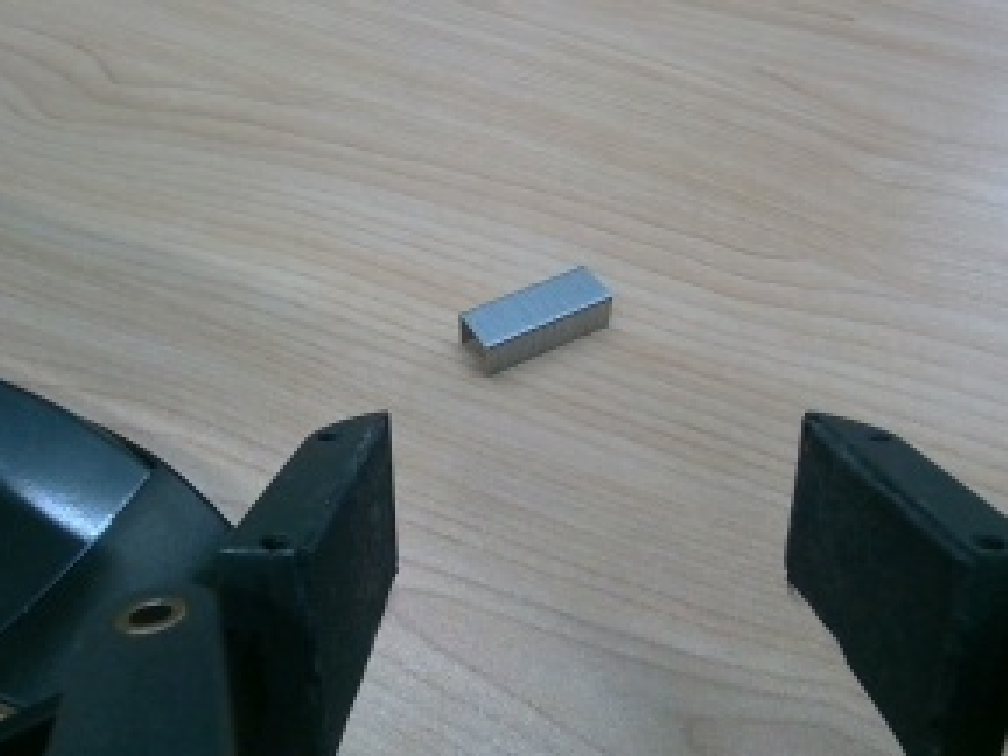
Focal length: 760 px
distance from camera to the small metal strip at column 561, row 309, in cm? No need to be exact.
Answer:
about 18 centimeters
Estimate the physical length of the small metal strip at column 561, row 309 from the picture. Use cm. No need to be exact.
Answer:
about 4 centimeters
